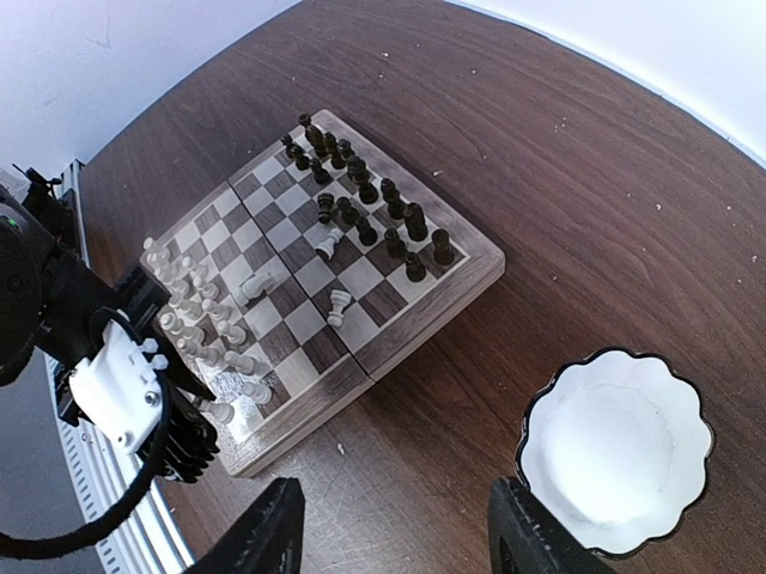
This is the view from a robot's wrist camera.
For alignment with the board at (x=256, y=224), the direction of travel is left.
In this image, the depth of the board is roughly 15.3 in.
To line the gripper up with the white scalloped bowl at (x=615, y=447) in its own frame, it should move 6.3 in right and 4.7 in down.
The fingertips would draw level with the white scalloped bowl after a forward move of 4.6 in.
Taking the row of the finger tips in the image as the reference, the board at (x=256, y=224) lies above it.
